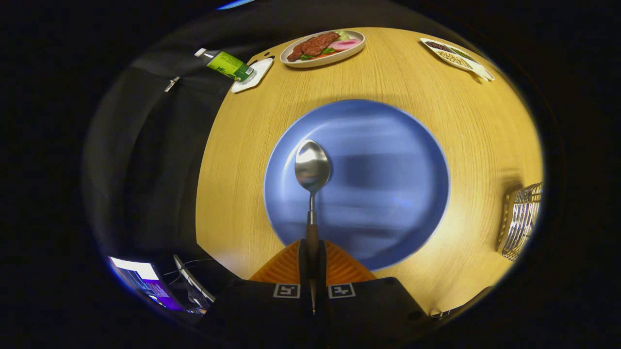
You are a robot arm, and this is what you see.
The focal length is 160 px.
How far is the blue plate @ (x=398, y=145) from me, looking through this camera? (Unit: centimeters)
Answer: 14.8cm
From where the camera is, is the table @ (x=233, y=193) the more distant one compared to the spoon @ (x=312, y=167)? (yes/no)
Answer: Yes
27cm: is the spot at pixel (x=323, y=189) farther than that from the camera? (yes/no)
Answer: No
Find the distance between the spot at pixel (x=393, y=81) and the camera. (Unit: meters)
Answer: 0.163m
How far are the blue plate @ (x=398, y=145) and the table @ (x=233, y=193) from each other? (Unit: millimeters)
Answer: 270mm
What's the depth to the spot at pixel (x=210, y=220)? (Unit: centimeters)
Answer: 29.7cm
